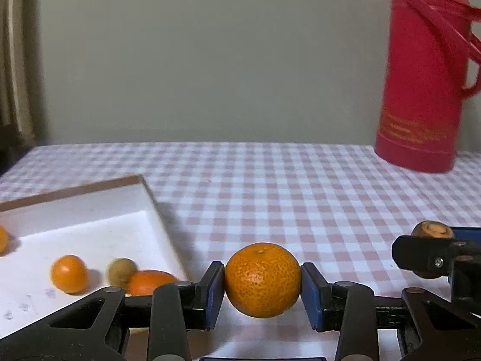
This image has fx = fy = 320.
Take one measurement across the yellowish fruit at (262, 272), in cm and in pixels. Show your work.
Real size ~ 3.5 cm
Opposite edges: (262, 243), (262, 318)
Apparent size = 318 - 243 = 75 px
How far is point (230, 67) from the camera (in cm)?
54.7
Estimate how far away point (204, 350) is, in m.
0.19
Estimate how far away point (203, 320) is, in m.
0.10
